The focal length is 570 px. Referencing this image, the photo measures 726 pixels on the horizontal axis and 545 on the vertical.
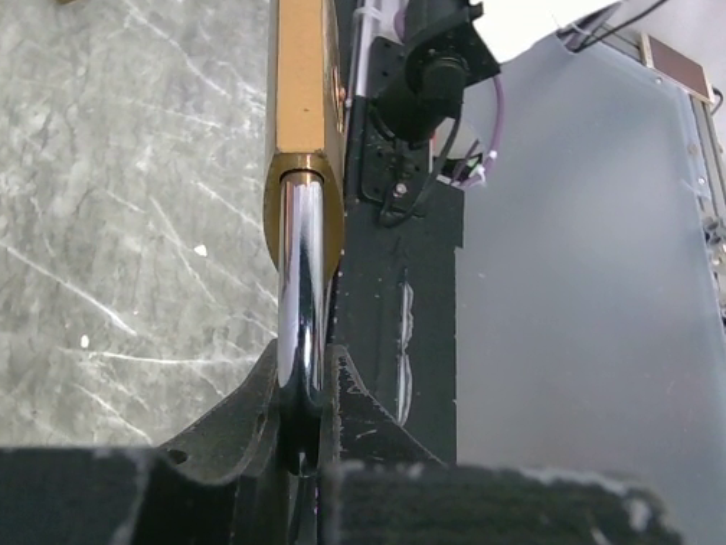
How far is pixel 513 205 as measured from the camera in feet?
1.946

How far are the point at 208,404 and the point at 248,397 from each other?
302 millimetres

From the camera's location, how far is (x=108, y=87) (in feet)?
1.433

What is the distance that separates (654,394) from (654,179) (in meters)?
0.296

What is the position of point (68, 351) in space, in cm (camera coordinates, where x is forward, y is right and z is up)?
(35.3, -19.1, -5.1)

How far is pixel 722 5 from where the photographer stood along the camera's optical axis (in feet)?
2.786

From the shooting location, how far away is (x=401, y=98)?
0.508 m

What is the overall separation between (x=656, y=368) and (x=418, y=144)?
345 millimetres

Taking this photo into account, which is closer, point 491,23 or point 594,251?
point 491,23

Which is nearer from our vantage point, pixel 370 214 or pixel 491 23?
pixel 491 23

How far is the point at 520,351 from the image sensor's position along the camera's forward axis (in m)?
0.524

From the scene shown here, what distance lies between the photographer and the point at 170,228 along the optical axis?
41.7 centimetres

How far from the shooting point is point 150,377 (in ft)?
1.218

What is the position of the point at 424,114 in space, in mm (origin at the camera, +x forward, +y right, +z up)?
(505, 54, 139)

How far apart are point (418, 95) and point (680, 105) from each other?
0.559 m

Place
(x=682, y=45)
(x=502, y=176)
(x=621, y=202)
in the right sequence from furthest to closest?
(x=682, y=45) → (x=621, y=202) → (x=502, y=176)

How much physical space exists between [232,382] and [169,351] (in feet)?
0.162

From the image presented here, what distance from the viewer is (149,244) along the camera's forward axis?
40.5 cm

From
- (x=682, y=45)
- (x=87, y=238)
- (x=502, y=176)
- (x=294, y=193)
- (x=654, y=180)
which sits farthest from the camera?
(x=682, y=45)

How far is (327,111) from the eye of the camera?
103 mm

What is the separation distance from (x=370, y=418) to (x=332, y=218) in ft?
0.131

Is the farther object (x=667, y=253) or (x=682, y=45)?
(x=682, y=45)

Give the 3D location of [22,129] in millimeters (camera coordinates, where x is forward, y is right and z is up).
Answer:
(394, -245, 103)
